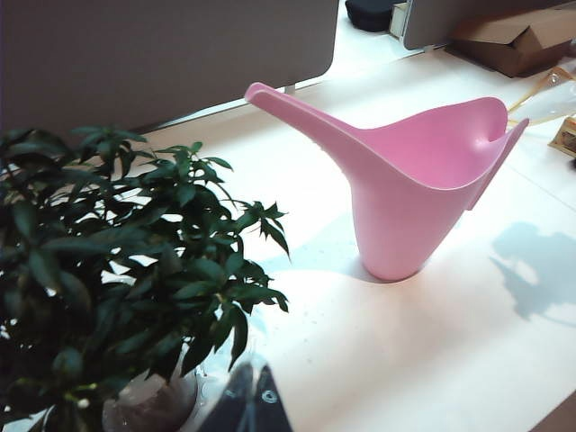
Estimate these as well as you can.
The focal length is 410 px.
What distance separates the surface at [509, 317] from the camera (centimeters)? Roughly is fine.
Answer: Close to 51 cm.
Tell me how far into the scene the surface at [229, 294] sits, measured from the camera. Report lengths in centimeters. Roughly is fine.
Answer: Somewhere near 20 cm.
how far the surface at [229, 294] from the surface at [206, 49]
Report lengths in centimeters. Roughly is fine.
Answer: roughly 63 cm
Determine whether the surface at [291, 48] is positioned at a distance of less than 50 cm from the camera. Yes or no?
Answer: no
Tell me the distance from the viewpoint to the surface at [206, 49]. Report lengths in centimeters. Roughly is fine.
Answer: The surface at [206, 49] sits about 72 cm away.
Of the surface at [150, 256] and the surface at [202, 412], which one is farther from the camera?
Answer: The more distant is the surface at [202, 412].
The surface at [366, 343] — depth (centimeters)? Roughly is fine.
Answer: Somewhere near 49 cm.
